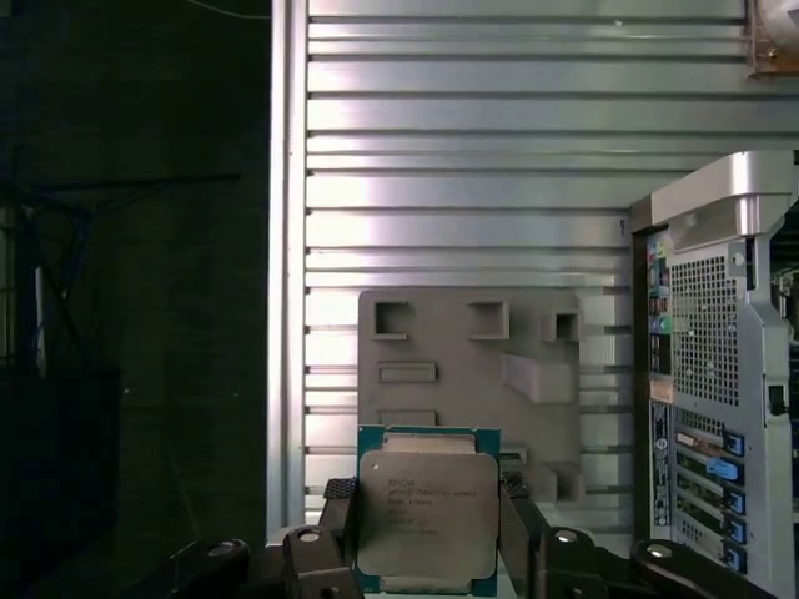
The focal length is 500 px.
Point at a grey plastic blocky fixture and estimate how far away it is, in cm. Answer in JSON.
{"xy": [558, 325], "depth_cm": 47.8}
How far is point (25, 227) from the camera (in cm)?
107.8
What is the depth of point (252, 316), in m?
1.342
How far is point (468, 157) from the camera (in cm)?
50.4
